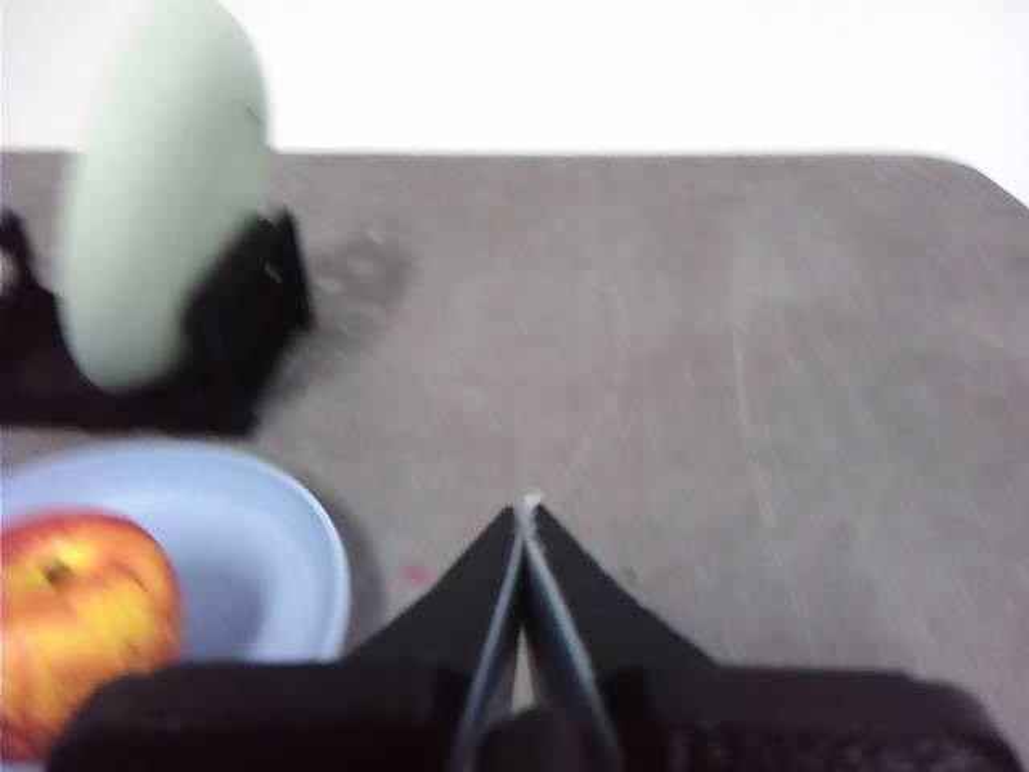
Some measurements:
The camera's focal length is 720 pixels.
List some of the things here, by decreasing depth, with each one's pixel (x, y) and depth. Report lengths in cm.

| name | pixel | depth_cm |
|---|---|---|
| light blue plate | [259, 563] | 30.5 |
| red yellow apple | [90, 599] | 21.3 |

